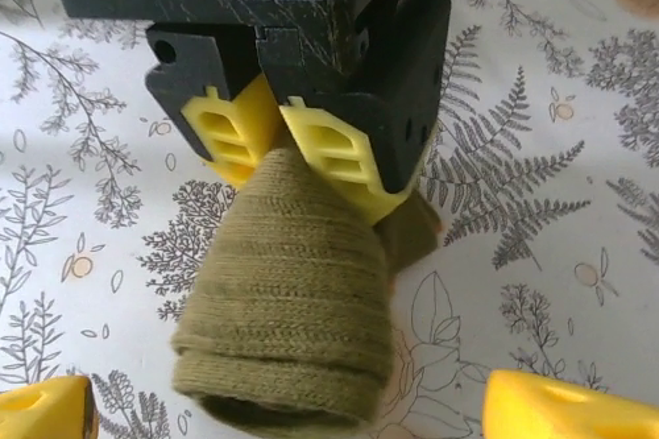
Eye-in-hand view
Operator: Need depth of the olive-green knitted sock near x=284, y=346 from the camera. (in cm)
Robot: 11.4
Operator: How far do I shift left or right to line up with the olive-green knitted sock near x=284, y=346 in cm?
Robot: 0.1 left
